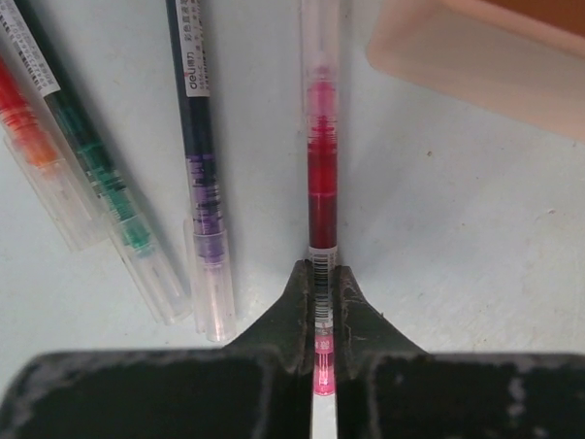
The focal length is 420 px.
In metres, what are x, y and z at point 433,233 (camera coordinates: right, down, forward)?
(0.050, 0.005, 0.144)

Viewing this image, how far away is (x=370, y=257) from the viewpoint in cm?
14.8

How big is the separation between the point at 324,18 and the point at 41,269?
0.433 ft

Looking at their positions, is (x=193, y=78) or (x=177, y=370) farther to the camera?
(x=193, y=78)

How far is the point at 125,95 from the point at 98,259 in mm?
59

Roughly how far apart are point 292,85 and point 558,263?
0.11 meters

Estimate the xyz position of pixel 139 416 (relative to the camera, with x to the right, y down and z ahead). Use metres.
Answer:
(-0.012, 0.015, 0.033)

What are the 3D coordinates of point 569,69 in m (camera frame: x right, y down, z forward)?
(0.041, -0.022, 0.058)

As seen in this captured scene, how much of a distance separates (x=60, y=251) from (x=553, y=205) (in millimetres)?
176

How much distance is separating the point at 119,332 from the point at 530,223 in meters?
0.16

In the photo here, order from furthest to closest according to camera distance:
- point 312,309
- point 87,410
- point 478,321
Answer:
1. point 478,321
2. point 312,309
3. point 87,410

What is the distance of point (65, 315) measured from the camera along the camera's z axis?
0.16 metres

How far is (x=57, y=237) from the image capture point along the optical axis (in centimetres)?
15.5

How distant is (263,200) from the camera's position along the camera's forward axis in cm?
14.6

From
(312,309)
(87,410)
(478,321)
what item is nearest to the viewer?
(87,410)

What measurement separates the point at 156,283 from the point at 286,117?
7.5cm

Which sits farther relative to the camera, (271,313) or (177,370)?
(271,313)

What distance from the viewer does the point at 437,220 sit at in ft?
0.47

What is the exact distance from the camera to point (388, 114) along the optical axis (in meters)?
0.14

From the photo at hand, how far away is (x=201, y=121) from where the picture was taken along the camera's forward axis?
0.13 metres

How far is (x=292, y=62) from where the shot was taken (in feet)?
0.44

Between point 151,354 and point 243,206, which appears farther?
point 243,206

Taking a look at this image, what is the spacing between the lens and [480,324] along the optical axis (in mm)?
152
